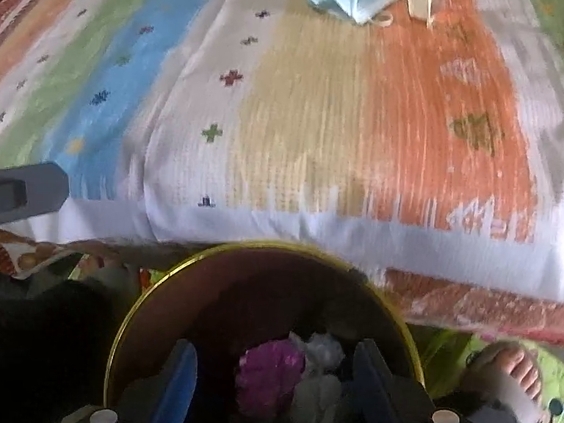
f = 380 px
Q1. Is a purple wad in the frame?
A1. Yes

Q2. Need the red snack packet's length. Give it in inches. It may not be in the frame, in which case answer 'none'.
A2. none

